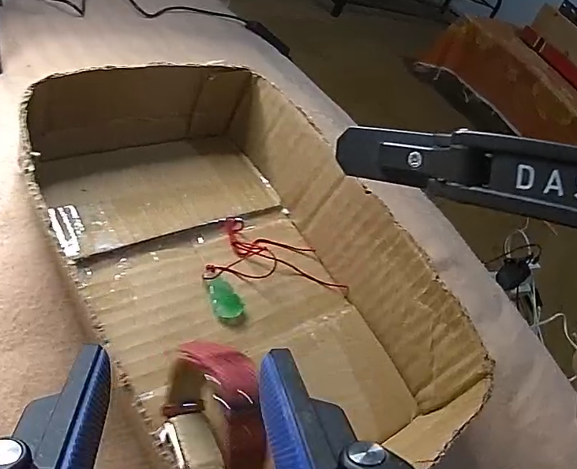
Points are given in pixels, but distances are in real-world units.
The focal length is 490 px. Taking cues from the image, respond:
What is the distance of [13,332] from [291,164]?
0.201 m

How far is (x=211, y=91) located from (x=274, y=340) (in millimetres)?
171

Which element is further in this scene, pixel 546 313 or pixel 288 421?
pixel 546 313

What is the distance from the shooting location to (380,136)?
0.167m

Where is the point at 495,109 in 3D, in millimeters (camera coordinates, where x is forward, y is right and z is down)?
(1504, 714, -410)

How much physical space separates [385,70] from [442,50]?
23.0 cm

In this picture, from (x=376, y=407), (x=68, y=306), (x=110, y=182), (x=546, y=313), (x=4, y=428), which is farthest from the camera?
(x=546, y=313)

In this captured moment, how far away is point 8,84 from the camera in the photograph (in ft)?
1.029

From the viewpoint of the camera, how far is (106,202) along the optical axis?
0.269m

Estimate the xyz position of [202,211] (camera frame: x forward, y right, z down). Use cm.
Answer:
(29.7, -5.3, -1.4)

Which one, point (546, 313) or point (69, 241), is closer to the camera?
point (69, 241)

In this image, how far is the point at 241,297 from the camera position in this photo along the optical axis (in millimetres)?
271

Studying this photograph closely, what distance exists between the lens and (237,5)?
147.1cm

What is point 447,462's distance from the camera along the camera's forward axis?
264 millimetres

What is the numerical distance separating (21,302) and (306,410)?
7.14 inches

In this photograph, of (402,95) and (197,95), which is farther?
(402,95)

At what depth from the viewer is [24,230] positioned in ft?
0.783

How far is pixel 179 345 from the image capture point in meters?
0.235

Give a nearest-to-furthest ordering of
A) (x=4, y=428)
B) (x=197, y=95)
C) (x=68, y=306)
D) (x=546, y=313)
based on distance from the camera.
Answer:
(x=4, y=428) → (x=68, y=306) → (x=197, y=95) → (x=546, y=313)

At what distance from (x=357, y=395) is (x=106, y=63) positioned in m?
0.328

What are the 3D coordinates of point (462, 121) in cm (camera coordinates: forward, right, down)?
(155.3, 60.5, -37.2)

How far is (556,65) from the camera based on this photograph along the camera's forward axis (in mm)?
1563

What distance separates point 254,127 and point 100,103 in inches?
4.37
